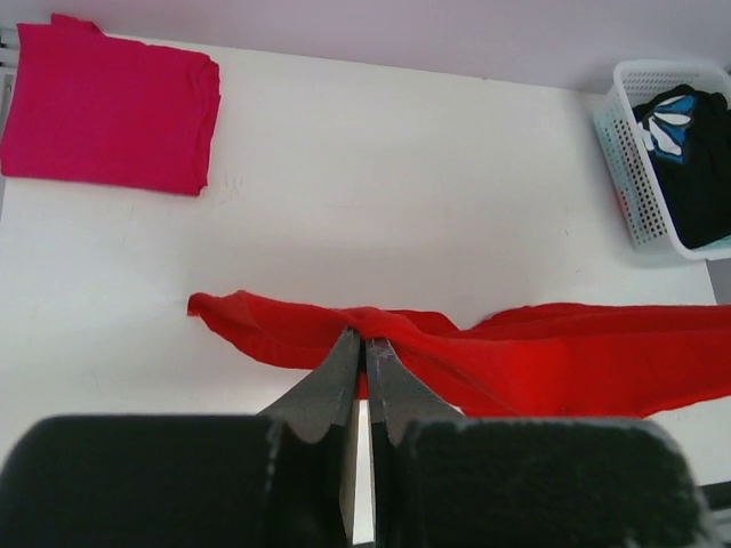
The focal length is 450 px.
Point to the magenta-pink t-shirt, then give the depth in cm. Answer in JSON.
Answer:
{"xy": [109, 105], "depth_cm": 57.1}

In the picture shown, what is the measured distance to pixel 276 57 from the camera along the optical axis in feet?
2.246

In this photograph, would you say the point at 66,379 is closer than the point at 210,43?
Yes

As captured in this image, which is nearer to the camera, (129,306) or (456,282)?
(129,306)

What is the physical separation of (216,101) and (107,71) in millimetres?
138

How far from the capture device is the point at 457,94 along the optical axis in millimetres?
755

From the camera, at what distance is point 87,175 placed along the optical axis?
55.3 cm

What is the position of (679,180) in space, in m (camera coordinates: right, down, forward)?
(0.501, -0.162, 0.714)

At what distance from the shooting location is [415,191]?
27.07 inches

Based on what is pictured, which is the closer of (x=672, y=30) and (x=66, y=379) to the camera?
(x=66, y=379)

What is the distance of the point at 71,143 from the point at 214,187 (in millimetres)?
175

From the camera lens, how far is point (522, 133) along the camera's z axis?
0.771m

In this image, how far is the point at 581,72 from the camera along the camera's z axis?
783 millimetres

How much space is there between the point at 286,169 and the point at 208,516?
0.648 m

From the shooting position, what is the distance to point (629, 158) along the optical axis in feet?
2.378

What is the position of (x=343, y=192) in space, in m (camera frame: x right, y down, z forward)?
(-0.037, -0.130, 0.656)

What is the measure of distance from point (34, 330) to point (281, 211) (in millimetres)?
327

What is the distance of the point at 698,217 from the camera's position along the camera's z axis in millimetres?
699
